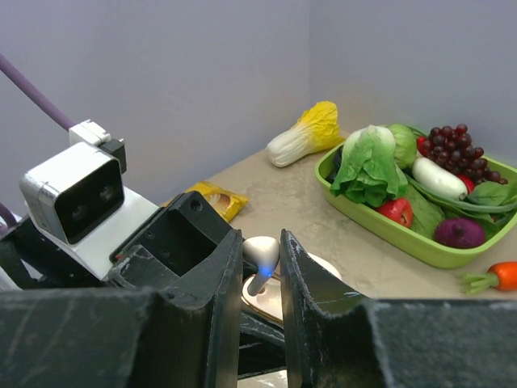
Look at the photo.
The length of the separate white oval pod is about 11.4 cm.
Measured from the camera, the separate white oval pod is 60.9 cm away.
